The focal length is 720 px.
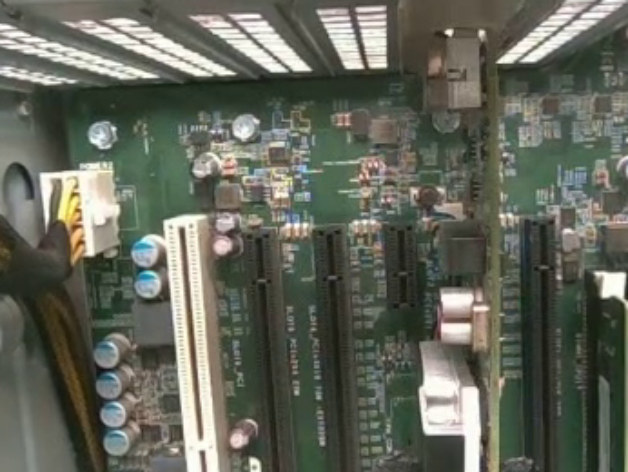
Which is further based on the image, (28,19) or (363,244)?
(363,244)

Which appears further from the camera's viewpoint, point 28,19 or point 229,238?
point 229,238

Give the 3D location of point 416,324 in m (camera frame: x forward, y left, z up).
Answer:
(0.217, -0.032, -0.027)

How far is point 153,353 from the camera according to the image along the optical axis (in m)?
0.23

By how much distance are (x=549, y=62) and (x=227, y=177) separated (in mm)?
100

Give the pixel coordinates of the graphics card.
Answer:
(451,425)

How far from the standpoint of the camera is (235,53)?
0.16m

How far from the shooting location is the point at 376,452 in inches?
8.75

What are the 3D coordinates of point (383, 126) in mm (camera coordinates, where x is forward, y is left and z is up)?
(212, -21, 32)

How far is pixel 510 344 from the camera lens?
0.697ft

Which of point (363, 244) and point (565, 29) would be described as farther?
point (363, 244)

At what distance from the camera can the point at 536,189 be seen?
208 mm

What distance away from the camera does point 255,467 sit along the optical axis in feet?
0.74

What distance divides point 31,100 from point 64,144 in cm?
2.1

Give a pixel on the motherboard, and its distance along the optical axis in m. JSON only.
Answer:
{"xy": [345, 160], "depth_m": 0.214}

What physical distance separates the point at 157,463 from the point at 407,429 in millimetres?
79

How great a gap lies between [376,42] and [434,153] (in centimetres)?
6.5

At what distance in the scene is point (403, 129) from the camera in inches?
8.31

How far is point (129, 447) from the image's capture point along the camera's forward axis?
0.23 metres
